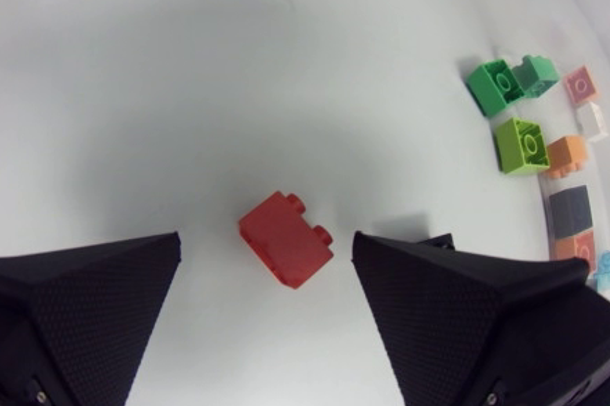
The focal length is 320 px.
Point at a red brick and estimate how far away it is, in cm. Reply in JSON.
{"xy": [287, 238], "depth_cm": 10.7}
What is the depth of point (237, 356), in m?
0.12
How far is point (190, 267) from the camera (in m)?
0.13
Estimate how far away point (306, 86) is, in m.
0.17
